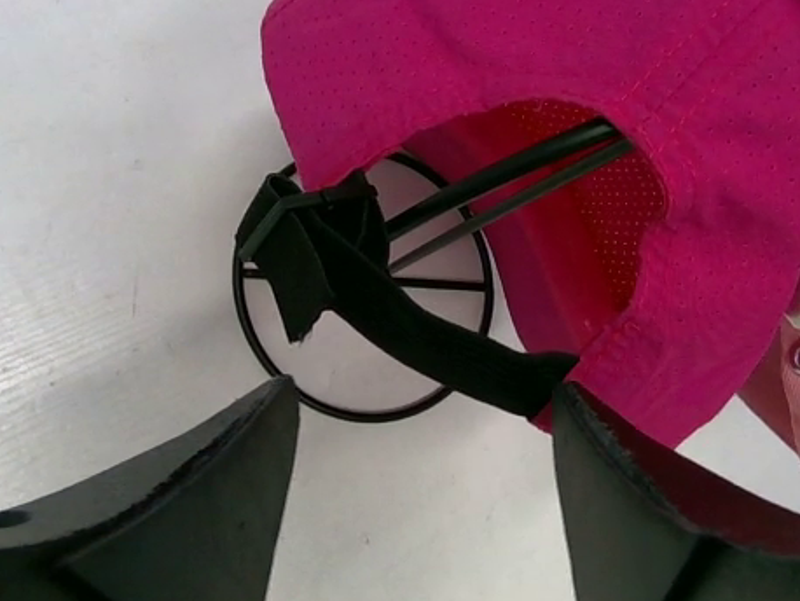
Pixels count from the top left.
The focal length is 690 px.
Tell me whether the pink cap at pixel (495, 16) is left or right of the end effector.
Right
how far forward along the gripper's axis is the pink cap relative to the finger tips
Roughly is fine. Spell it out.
Six centimetres
